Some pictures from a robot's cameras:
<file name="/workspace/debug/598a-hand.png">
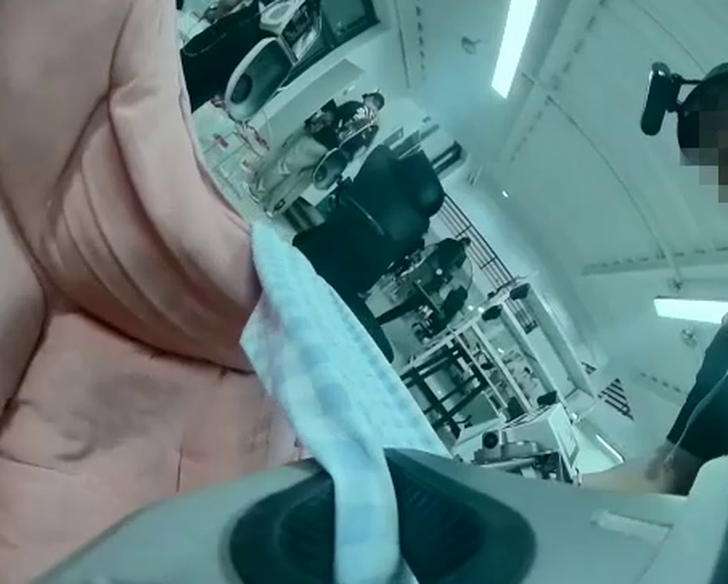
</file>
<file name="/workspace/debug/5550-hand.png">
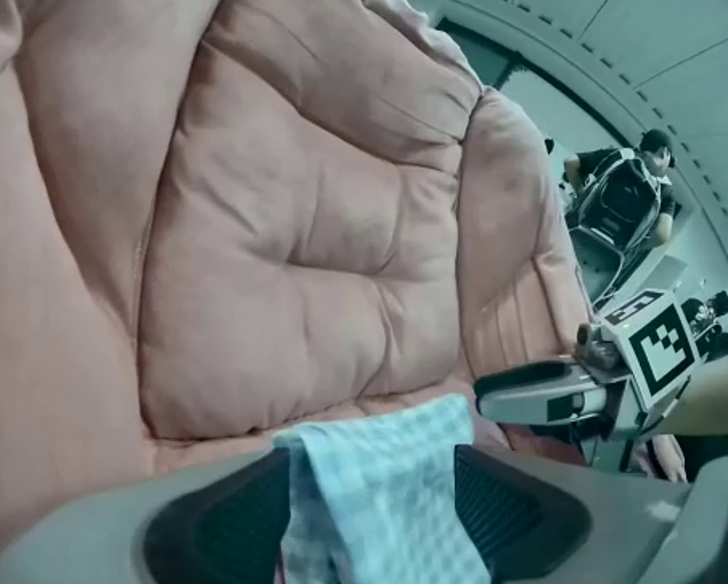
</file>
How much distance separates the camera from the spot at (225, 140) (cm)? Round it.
15
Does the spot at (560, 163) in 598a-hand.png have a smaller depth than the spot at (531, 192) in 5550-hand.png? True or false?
false
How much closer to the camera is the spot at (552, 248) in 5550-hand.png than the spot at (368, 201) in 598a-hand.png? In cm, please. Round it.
70
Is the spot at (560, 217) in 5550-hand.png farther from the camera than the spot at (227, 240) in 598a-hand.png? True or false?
true
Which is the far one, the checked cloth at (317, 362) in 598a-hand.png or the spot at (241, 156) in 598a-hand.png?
spot at (241, 156) in 598a-hand.png
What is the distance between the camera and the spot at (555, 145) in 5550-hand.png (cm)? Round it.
206
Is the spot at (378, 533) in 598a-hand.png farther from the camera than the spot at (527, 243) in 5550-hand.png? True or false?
false
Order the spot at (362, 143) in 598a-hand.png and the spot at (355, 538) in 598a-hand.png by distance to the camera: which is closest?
spot at (355, 538) in 598a-hand.png
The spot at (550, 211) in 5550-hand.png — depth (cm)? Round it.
31
